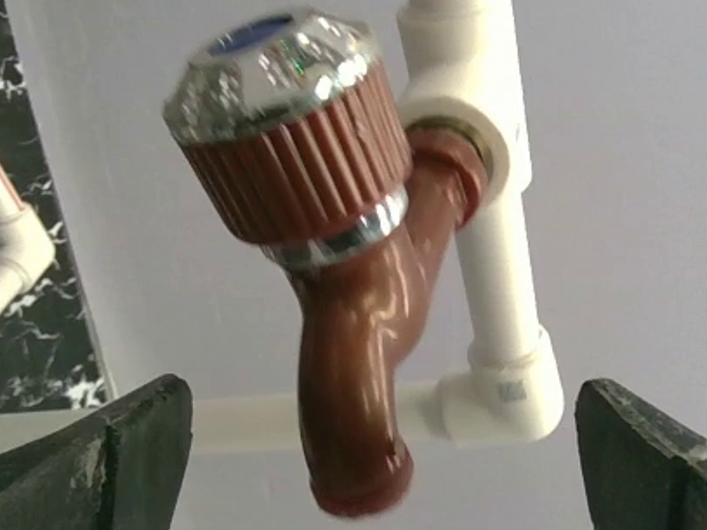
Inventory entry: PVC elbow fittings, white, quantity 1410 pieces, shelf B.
How far away from the viewer does the point at (x=563, y=197) sit (millimetres)?
571 mm
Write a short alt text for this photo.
A brown plastic tap with a shiny ribbed handle is fitted to white pipes, with two dark gripper fingers in the foreground.
How far back from the lens is the point at (x=257, y=16) (millimetres)?
593 mm
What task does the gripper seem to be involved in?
It seems to be reaching toward a tap on some pipes, perhaps to grasp or turn it.
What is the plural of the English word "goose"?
The plural of "goose" is "geese".
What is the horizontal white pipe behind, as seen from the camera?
It runs behind the lower part of the brown tap's spout.
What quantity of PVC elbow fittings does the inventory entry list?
The entry lists 1410 pieces.
What's the distance to the point at (x=591, y=424) from the camera position (millimetres)?
129 mm
How far back from the lens is the white tee near (x=468, y=134) (millimetres)?
191 mm
